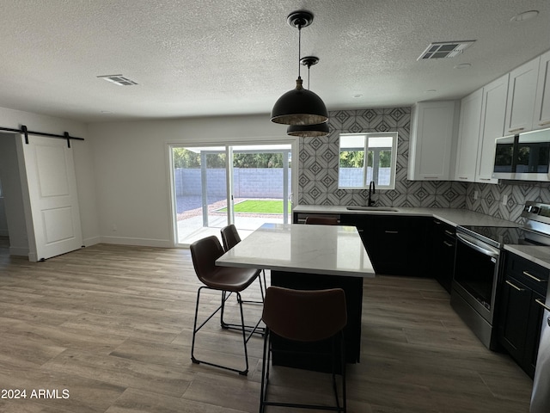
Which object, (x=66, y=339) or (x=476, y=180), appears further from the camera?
(x=476, y=180)

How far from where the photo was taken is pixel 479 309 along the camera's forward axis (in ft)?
7.61

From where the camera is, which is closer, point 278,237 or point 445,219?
point 278,237

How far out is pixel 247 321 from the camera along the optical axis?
264 centimetres

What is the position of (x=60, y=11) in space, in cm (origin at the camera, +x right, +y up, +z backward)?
(-133, 120, -161)

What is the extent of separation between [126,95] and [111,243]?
344 centimetres

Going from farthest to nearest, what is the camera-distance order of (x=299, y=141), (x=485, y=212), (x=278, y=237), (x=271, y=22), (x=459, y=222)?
(x=299, y=141) > (x=485, y=212) > (x=459, y=222) > (x=278, y=237) > (x=271, y=22)

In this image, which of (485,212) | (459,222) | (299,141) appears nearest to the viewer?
(459,222)

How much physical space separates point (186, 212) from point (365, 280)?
3.65 m

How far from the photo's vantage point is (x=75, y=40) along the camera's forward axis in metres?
1.96

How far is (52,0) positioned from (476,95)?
4.11m

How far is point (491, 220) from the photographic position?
3.05 m

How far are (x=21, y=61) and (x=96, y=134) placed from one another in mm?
3312

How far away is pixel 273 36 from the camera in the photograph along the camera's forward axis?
74.8 inches

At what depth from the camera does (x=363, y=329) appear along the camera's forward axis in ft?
8.20

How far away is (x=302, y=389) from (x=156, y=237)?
4378 millimetres

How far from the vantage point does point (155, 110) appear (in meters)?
4.19

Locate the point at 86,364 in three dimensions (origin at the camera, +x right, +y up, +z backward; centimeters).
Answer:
(-149, -125, -206)

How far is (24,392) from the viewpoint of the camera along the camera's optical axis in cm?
180

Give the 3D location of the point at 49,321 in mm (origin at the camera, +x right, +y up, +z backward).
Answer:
(-2298, -1169, -2648)

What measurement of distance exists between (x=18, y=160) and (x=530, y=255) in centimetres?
657

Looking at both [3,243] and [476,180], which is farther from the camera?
[3,243]

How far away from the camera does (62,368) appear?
2.01 m
